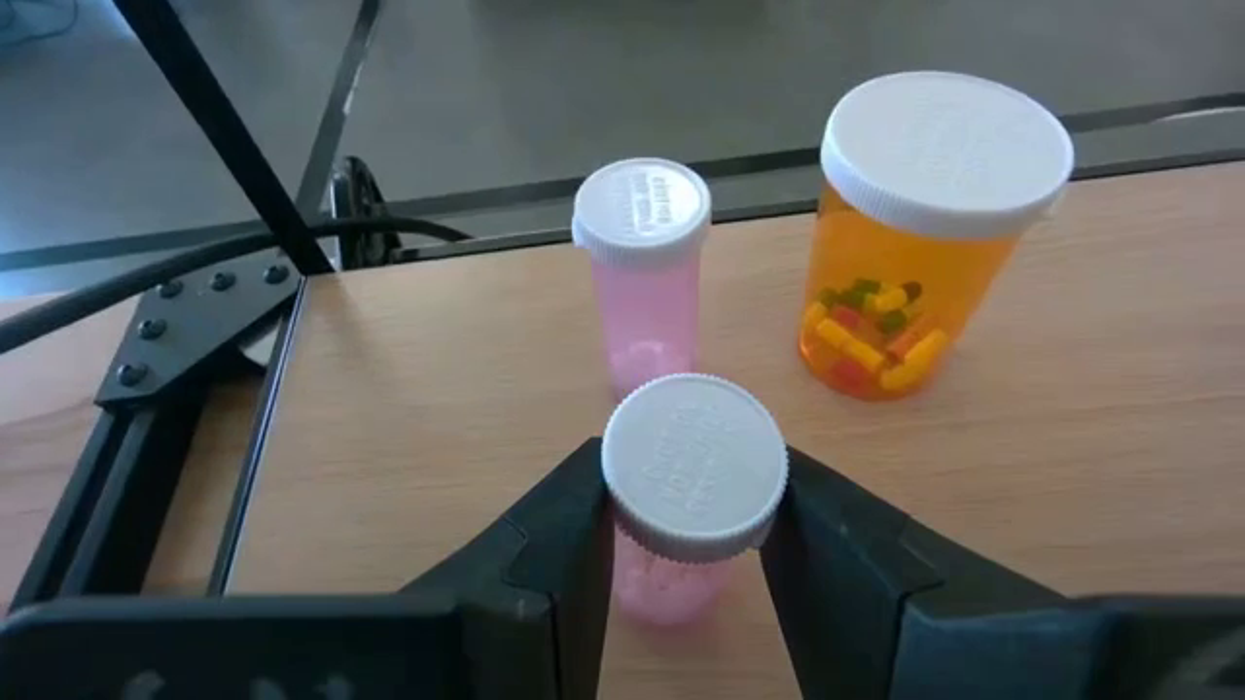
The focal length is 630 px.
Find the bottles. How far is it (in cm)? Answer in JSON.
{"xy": [915, 232], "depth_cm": 11.4}
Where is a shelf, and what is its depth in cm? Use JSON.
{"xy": [487, 389], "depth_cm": 17.5}
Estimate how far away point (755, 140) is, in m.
1.656
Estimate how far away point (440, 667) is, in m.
0.036
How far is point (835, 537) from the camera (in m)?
0.072
